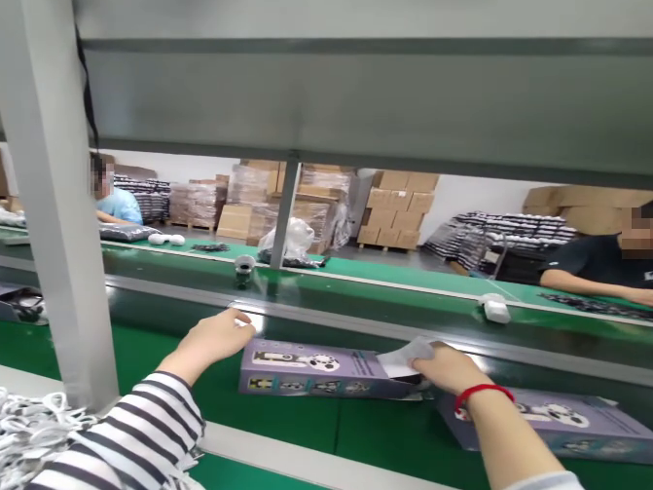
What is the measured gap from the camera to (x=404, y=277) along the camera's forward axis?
1183 mm

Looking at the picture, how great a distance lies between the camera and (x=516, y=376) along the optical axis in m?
0.586

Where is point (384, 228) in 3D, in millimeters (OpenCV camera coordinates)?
(989, -331, 5797)

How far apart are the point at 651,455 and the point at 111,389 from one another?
638 millimetres

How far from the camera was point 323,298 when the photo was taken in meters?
0.964

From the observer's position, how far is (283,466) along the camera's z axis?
0.849 ft

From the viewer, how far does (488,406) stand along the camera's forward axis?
0.278m

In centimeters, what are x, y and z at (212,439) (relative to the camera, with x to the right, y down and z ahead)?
(-12.3, 28.4, 28.0)

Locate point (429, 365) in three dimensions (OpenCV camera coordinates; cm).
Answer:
(12.2, 18.9, 35.7)

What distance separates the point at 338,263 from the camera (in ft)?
4.146

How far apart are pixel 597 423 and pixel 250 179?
19.780 ft

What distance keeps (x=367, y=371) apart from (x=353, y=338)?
489 millimetres

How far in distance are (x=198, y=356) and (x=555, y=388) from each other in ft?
2.212

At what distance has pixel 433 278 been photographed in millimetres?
1228

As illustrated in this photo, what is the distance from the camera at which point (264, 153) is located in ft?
3.329

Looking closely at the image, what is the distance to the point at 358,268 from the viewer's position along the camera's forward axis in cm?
121.5
